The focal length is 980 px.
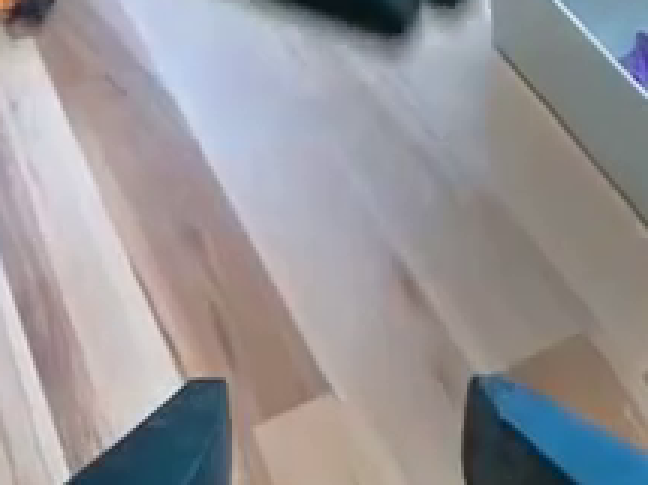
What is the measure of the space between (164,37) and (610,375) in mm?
240

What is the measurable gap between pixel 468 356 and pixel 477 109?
0.366 feet

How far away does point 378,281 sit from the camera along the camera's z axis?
1.129 ft

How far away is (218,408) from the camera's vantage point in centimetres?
9.6

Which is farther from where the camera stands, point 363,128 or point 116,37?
point 116,37

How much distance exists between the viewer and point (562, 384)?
0.32 meters

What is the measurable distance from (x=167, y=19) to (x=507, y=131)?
0.16 m

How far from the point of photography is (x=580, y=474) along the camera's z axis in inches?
3.18

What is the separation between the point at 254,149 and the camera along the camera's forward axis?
15.24 inches

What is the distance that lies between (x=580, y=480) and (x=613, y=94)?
265mm

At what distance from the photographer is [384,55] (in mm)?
412

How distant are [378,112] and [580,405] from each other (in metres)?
0.14

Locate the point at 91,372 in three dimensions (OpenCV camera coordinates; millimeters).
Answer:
(-80, 44, 332)

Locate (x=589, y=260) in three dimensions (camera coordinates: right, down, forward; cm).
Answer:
(9.0, 0.6, 34.1)

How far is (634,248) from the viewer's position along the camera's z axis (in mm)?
343

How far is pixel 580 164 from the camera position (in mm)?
367

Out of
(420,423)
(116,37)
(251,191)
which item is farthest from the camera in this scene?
(116,37)

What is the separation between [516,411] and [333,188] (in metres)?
0.28

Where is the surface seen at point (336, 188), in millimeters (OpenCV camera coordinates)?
(4, -20, 371)

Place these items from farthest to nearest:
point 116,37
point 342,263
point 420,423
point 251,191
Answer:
point 116,37, point 251,191, point 342,263, point 420,423

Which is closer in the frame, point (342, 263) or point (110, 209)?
point (342, 263)

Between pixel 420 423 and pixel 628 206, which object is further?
pixel 628 206

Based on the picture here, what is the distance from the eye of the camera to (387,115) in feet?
1.28
